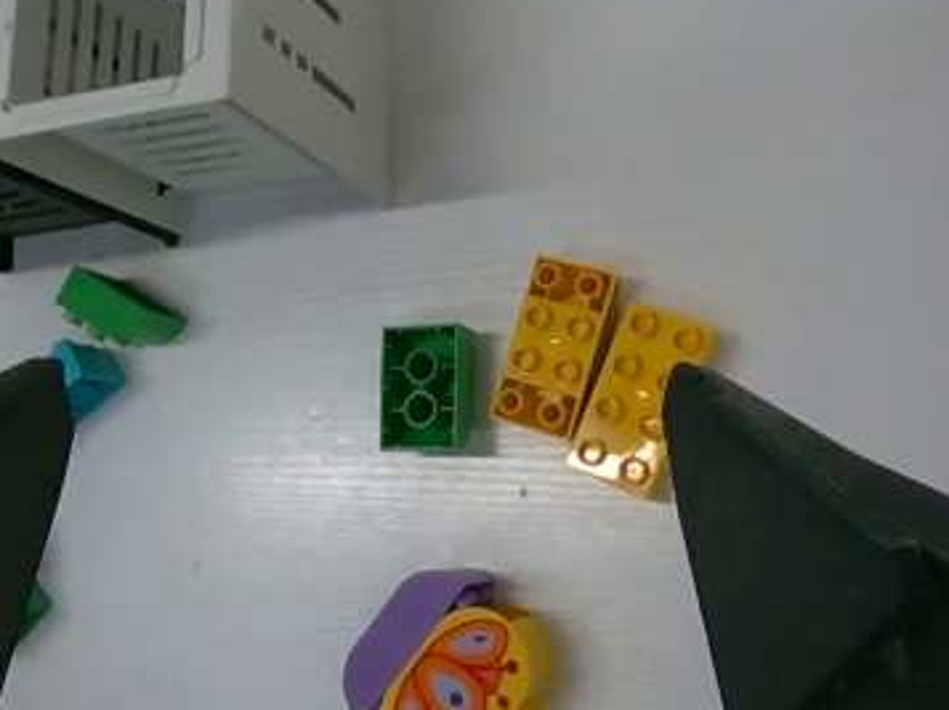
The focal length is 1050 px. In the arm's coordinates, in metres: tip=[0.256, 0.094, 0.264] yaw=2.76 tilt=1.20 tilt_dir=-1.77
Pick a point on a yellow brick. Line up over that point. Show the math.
Yellow brick: at (620, 437)
Spot straight below the gripper: (697, 491)
Error right in the picture ≈ -0.021 m
Error up in the picture ≈ 0.018 m
Picture right, in the arm's axes = (cos(yaw), sin(yaw)) = (cos(2.76), sin(2.76)) = (-0.928, 0.372)
Picture up, in the arm's axes = (-sin(yaw), cos(yaw)) = (-0.372, -0.928)
Move = error right * picture right + error up * picture up = -0.021 * (-0.928, 0.372) + 0.018 * (-0.372, -0.928) = (0.013, -0.025) m
Goal = tip + move = (0.256, 0.094) + (0.013, -0.025) = (0.269, 0.069) m
Length of the move = sqrt(0.013^2 + (-0.025)^2) = 0.028 m
Lined up before the move (within 0.02 m)? 0.028 >= 0.02, so no
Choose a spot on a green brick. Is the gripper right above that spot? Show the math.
Green brick: at (423, 357)
Spot straight below the gripper: (697, 491)
Error right in the picture ≈ -0.095 m
Error up in the picture ≈ 0.052 m
Picture right, in the arm's axes = (cos(yaw), sin(yaw)) = (cos(2.76), sin(2.76)) = (-0.928, 0.372)
Picture up, in the arm's axes = (-sin(yaw), cos(yaw)) = (-0.372, -0.928)
Move = error right * picture right + error up * picture up = -0.095 * (-0.928, 0.372) + 0.052 * (-0.372, -0.928) = (0.069, -0.084) m
Goal = tip + move = (0.256, 0.094) + (0.069, -0.084) = (0.325, 0.010) m
Length of the move = sqrt(0.069^2 + (-0.084)^2) = 0.109 m
Lined up (within 0.02 m)? 0.109 >= 0.02, so no
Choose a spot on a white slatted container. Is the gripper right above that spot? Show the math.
White slatted container: at (206, 57)
Spot straight below the gripper: (697, 491)
Error right in the picture ≈ -0.118 m
Error up in the picture ≈ 0.130 m
Picture right, in the arm's axes = (cos(yaw), sin(yaw)) = (cos(2.76), sin(2.76)) = (-0.928, 0.372)
Picture up, in the arm's axes = (-sin(yaw), cos(yaw)) = (-0.372, -0.928)
Move = error right * picture right + error up * picture up = -0.118 * (-0.928, 0.372) + 0.130 * (-0.372, -0.928) = (0.061, -0.165) m
Goal = tip + move = (0.256, 0.094) + (0.061, -0.165) = (0.317, -0.071) m
Length of the move = sqrt(0.061^2 + (-0.165)^2) = 0.176 m
Lined up (within 0.02 m)? 0.176 >= 0.02, so no
